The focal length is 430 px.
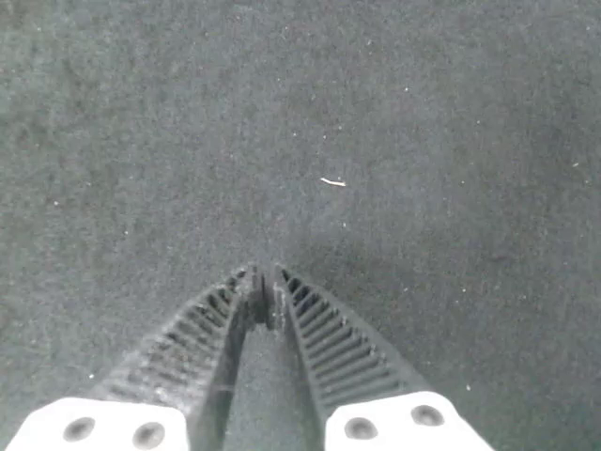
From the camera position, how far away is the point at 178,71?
0.497 ft

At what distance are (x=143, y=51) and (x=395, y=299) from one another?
12.3cm

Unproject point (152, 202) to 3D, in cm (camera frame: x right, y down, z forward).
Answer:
(-4.9, -0.6, 14.5)

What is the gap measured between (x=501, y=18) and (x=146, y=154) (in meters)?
0.13

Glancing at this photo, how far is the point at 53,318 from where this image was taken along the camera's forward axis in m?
0.14

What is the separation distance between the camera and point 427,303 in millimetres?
140

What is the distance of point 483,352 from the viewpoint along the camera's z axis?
139mm

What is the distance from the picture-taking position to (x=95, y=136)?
149 mm

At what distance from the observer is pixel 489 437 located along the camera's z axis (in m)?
0.14

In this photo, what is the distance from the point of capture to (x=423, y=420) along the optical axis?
78 mm

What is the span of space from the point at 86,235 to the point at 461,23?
14.9 cm

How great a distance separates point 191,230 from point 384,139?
7.3 cm

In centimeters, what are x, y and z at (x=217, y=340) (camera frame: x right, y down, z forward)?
(-1.8, 2.8, 9.9)

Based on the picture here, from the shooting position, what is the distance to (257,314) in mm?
127

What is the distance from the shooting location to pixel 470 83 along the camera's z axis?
0.488 ft

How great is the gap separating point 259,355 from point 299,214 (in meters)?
0.05

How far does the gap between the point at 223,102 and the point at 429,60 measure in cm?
7.4

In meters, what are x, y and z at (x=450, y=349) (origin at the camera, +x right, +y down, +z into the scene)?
(0.050, 0.042, 0.139)
